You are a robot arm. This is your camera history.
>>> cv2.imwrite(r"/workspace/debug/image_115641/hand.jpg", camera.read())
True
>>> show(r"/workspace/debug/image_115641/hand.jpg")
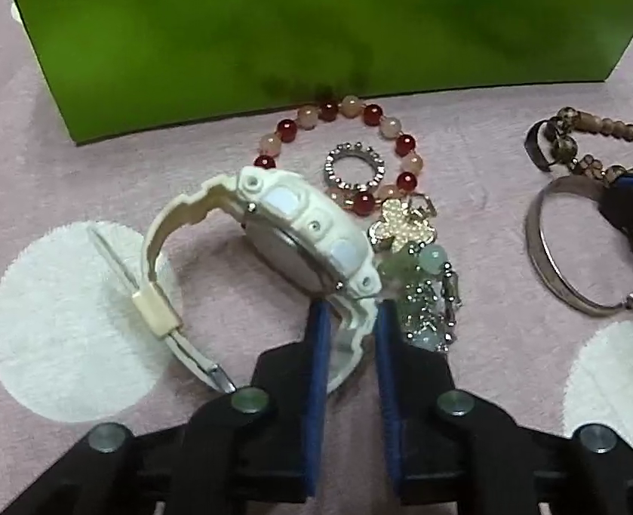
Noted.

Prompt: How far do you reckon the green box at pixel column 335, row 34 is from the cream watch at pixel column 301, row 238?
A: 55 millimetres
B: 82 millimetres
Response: B

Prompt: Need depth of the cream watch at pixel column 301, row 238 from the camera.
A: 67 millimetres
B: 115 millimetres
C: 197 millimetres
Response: B

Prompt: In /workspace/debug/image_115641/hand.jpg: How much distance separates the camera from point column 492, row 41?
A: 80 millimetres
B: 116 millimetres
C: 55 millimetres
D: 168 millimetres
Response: D

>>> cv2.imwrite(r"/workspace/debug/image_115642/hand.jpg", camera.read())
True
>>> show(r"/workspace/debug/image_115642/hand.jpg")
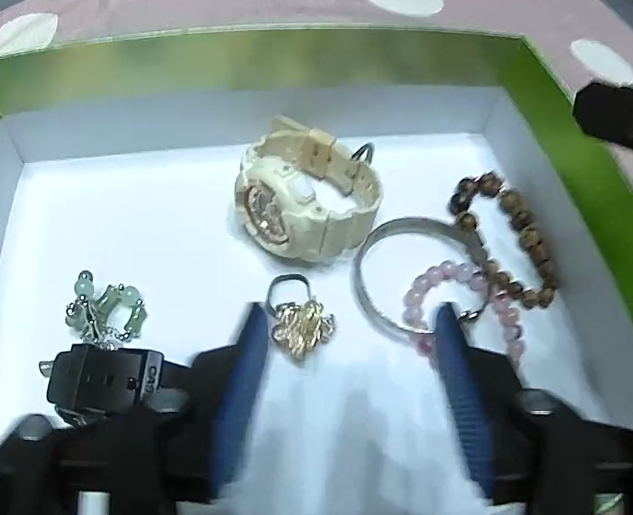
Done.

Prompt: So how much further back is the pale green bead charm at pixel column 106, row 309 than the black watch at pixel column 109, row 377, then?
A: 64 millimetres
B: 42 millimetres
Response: A

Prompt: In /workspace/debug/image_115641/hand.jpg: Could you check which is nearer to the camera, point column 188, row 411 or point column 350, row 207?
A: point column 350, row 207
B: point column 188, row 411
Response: B

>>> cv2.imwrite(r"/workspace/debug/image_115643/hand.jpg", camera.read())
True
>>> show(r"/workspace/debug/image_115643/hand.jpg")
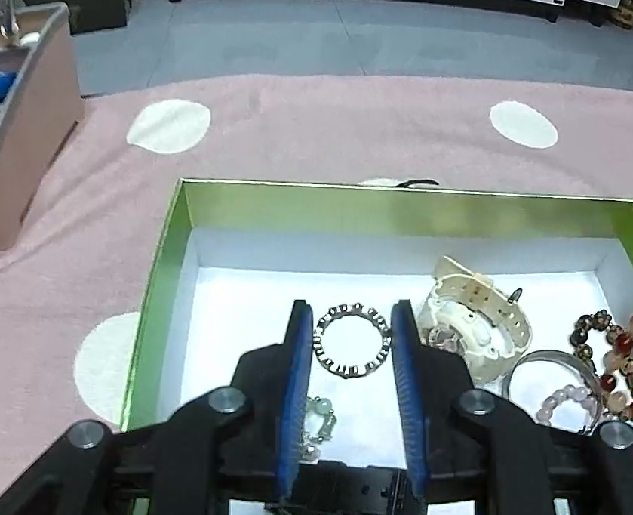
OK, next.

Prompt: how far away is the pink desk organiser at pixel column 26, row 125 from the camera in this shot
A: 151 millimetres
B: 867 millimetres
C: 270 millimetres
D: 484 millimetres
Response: C

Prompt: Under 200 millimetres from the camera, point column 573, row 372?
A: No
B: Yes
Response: A

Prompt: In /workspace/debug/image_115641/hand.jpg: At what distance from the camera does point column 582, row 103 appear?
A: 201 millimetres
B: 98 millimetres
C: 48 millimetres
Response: A

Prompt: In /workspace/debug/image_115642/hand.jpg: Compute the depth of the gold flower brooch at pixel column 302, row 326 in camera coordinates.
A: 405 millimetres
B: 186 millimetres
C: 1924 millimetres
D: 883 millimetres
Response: B

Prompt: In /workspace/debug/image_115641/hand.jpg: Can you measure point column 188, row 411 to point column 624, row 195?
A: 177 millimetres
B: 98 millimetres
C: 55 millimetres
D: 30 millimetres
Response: A

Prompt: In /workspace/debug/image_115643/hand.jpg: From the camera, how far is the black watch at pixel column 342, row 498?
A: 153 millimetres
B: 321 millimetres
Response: A

